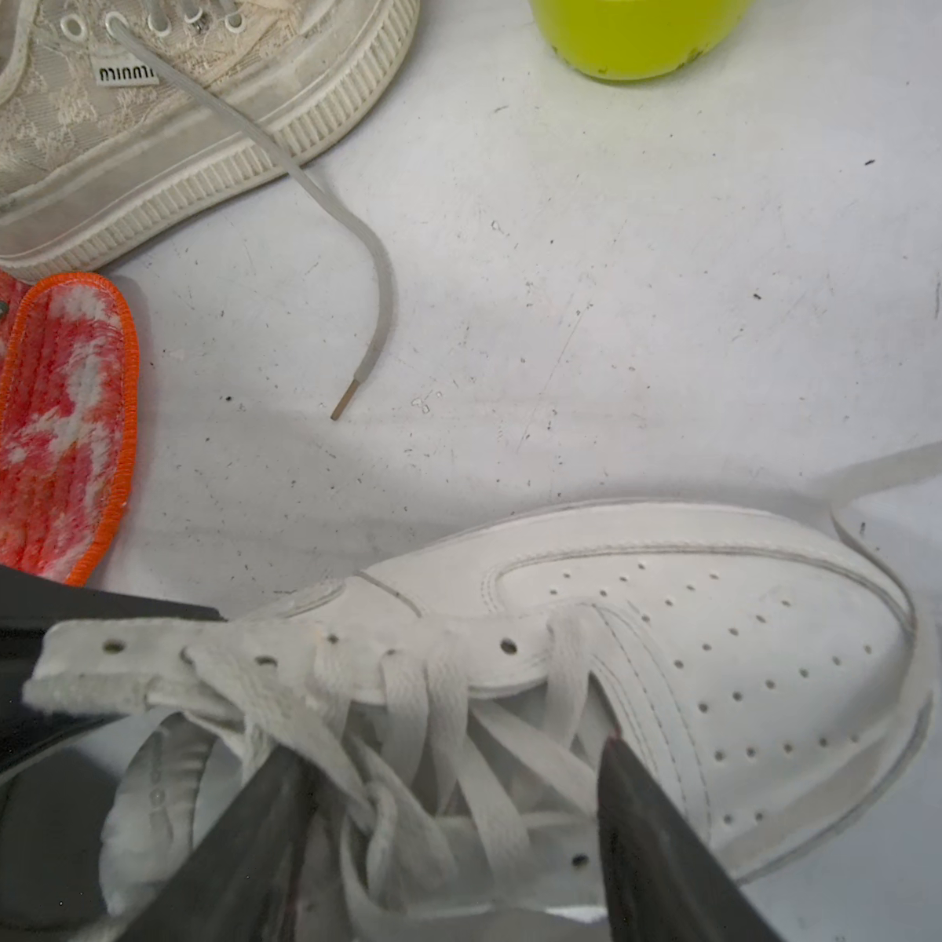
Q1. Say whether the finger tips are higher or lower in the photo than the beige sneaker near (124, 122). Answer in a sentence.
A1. The finger tips are lower in the photo.

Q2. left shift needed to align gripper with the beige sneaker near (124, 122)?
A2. Yes

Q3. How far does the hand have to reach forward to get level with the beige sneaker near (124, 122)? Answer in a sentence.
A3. Measured along the approach axis, the fingertips are short of the beige sneaker near (124, 122) by 20.9 centimetres.

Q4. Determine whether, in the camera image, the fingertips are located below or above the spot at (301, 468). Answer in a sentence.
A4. The fingertips appear below the spot at (301, 468) in the camera image.

